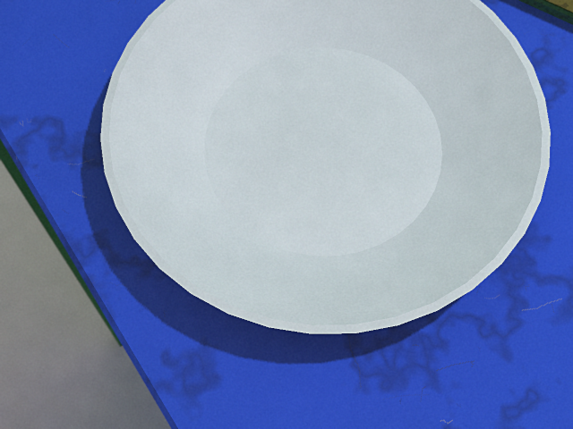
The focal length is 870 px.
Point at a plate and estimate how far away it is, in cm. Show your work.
Position in the image: (326, 155)
Opposite edges: (104, 167), (548, 167)
Size in the image = 548 − 104 = 444 px
True size ≈ 15.7 cm
Distance from the camera = focal length × true size / size in the image = 870 × 15.7 / 444 = 30.8 cm
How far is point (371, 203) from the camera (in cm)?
32.3
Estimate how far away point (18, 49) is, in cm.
35.6
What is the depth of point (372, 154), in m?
0.331
